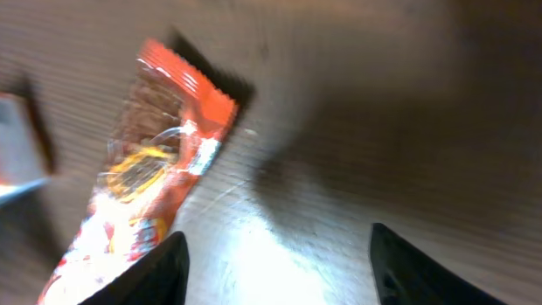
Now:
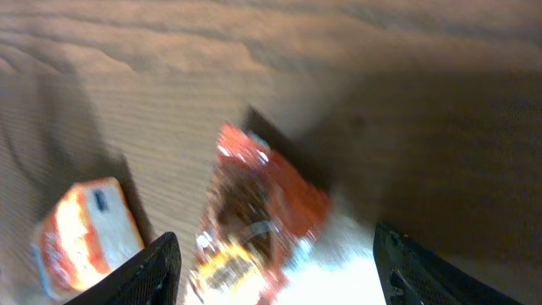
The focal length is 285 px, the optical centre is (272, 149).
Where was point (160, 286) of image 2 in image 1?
on the gripper
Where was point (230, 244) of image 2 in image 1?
[143, 146]
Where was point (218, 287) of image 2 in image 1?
[129, 186]
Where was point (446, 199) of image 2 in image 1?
[322, 112]
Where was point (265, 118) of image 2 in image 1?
[186, 40]
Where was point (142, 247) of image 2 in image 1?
[45, 168]
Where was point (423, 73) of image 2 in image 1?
[316, 12]
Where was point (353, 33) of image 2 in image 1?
out of view
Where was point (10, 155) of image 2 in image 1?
out of view
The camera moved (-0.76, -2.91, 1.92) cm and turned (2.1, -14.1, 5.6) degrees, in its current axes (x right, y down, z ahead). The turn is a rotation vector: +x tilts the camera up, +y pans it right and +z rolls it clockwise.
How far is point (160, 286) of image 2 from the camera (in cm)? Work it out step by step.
Same point in image 1: it moves with the camera, so can't triangulate
Estimated depth ~ 7.6 cm
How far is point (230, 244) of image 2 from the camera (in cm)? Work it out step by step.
Same point in image 1: (143, 146)
Lens distortion: small
With the camera's turn undone = (143, 146) rotated by (-2.1, 14.1, -5.6) degrees = (221, 165)
Parallax in y = 165 - 244 = -79 px
Pixels from centre = 165 - 149 = 16 px
Depth = (focal length * move down - pixels from centre * move ahead) / parallax = (285 * (-2.91) - 16 * 1.92) / (-79) = (-829.35 - 30.72) / (-79) = -860.07 / (-79) = 10.9 cm
